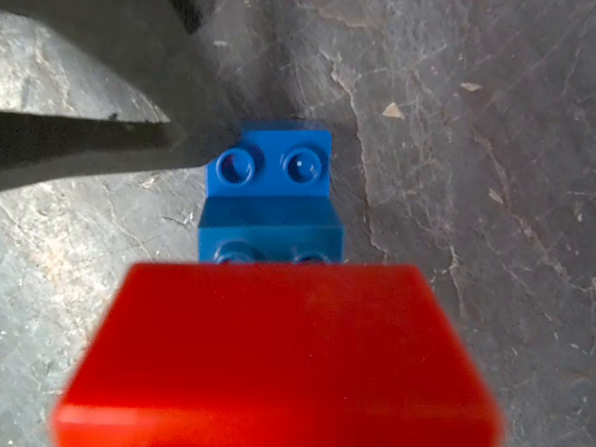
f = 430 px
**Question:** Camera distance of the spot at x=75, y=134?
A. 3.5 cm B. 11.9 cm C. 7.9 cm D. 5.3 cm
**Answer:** C

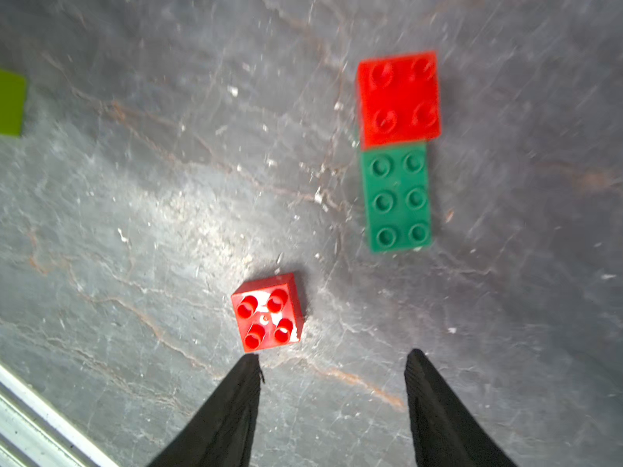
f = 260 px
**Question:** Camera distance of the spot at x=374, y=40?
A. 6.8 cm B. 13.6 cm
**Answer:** B

